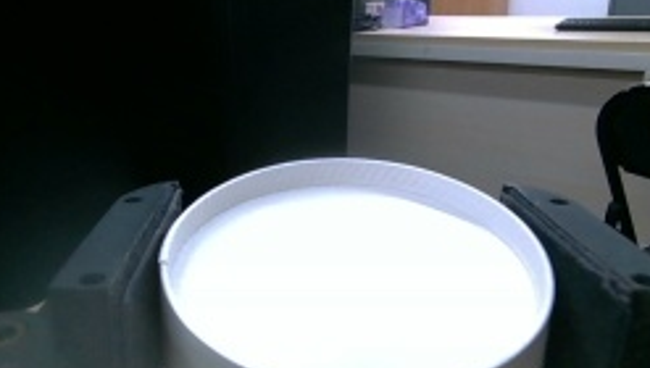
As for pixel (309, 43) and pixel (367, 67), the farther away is pixel (367, 67).
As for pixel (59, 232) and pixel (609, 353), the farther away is pixel (59, 232).
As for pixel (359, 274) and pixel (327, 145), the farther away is pixel (327, 145).
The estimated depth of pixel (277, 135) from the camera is 1.54 m.
